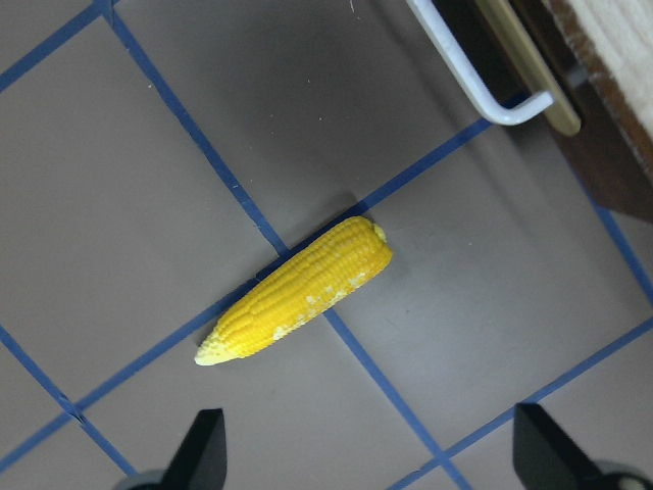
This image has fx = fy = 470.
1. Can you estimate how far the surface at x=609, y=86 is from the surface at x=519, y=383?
I get 12.0 inches.
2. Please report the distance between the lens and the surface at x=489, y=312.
It's roughly 16.3 inches from the lens.
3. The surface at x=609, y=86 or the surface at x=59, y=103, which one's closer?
That's the surface at x=609, y=86.
